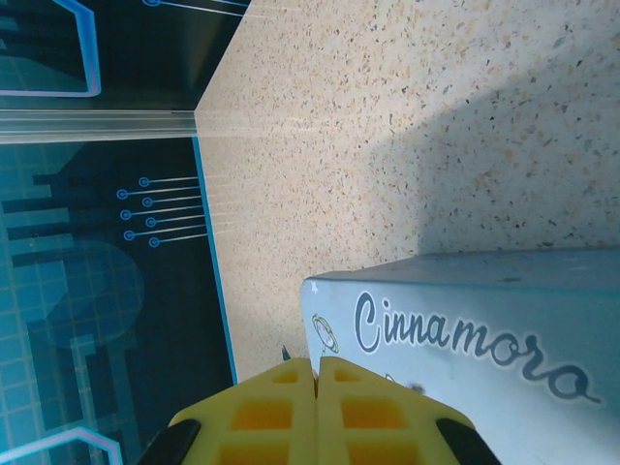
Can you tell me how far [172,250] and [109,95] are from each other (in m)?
0.277

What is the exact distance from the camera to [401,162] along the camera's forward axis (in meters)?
0.219

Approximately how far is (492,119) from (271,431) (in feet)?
0.519

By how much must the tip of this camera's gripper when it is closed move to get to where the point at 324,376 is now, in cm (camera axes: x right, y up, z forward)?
(0.1, 0.5, -1.3)

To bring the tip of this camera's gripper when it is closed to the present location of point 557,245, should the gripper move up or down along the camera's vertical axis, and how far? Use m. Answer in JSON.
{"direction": "up", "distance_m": 0.031}

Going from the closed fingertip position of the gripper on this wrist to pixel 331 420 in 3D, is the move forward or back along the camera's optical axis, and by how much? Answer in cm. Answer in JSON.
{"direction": "back", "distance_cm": 3.0}

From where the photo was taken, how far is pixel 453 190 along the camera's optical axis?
18.9 cm

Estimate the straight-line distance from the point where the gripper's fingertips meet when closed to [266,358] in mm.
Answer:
422

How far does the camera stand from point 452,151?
0.186m

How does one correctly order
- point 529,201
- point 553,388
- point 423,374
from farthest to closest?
point 529,201
point 423,374
point 553,388

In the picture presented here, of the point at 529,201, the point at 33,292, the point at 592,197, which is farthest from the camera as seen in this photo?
the point at 33,292

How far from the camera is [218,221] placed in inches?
23.91

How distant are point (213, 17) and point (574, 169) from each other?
422mm

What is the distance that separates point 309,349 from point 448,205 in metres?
0.101

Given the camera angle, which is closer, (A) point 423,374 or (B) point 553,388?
(B) point 553,388

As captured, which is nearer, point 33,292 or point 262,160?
point 262,160

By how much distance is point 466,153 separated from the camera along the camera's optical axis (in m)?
0.179

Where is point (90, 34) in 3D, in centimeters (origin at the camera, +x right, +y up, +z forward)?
(-25.1, 23.0, 42.6)

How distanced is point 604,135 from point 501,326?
8.9cm

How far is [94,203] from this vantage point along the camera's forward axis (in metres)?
0.645

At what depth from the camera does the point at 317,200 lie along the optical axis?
313 millimetres

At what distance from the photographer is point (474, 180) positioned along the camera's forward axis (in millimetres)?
178

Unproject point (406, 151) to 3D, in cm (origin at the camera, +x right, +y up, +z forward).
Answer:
(5.4, 4.8, 21.4)

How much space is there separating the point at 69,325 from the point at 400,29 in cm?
66.1

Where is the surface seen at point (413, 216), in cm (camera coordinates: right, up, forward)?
(5.8, 1.1, 21.7)

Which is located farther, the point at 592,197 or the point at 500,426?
the point at 592,197

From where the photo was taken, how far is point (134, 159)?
677 millimetres
